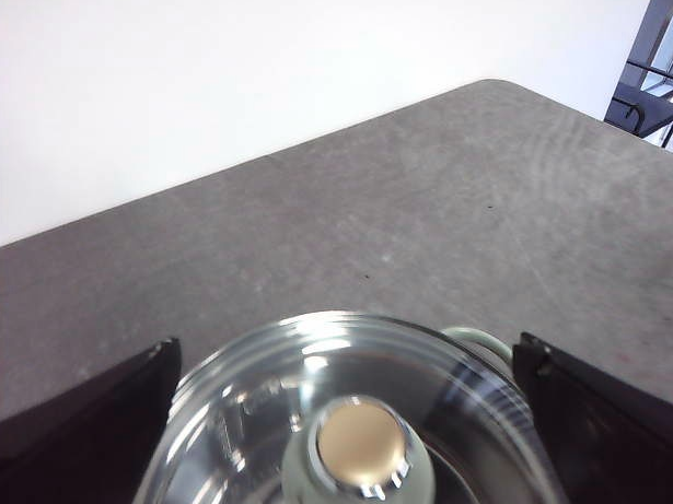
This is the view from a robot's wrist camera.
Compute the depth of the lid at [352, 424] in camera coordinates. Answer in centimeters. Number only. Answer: 23.0
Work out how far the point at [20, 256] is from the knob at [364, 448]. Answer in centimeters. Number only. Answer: 53.4
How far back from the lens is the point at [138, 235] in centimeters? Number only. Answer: 61.9
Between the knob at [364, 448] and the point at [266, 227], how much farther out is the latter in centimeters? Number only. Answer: 41.1
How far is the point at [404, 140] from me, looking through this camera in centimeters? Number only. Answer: 80.9
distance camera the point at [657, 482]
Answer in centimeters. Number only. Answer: 8.1
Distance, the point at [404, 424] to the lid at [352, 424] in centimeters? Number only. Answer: 2.9
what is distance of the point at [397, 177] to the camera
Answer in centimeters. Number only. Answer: 72.4
